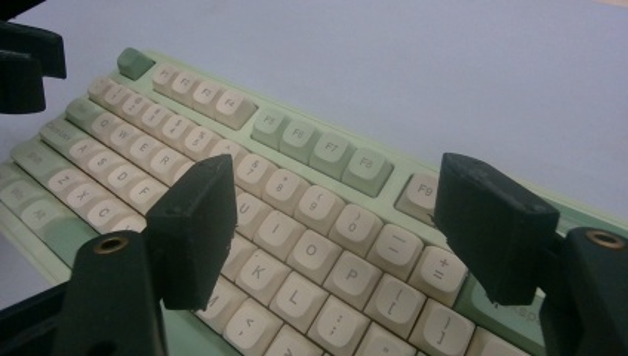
Measured from the camera, the point at (x=616, y=209) is 16 cm away.
From where the picture was taken, the point at (x=261, y=260) is about 14 cm away.
The camera is separated from the point at (x=43, y=227) by 16 cm.
The 3D distance between the point at (x=600, y=106) and the point at (x=416, y=172) comes to 15 cm.
Seen from the camera, the point at (x=600, y=106) lies at a depth of 20 cm.
Of the two, the point at (x=319, y=160) and the point at (x=58, y=134), the one nearest the camera is the point at (x=319, y=160).
